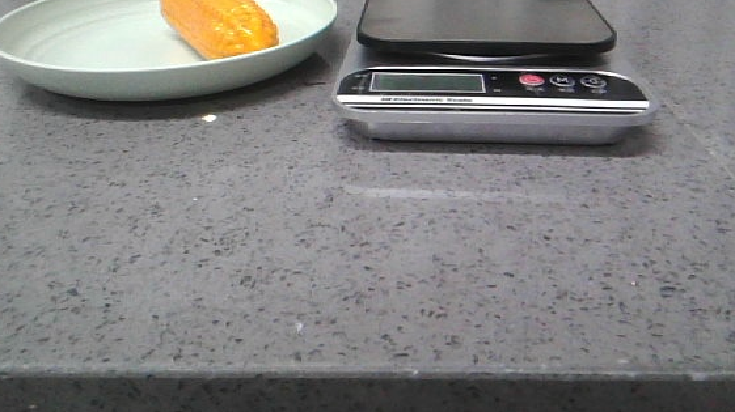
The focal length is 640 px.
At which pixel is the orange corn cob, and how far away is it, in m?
(215, 16), 0.351 m
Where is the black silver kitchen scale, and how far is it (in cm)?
(477, 56), 32.4 cm
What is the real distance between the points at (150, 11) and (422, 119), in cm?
28.2
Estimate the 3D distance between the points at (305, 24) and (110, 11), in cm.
14.0
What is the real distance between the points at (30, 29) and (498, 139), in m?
0.302
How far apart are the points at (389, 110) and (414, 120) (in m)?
0.020
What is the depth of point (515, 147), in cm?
29.0
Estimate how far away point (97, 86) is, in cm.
30.6
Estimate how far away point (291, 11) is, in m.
0.461
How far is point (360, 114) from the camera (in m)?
0.283
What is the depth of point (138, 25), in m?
0.458
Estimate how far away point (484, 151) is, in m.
0.292
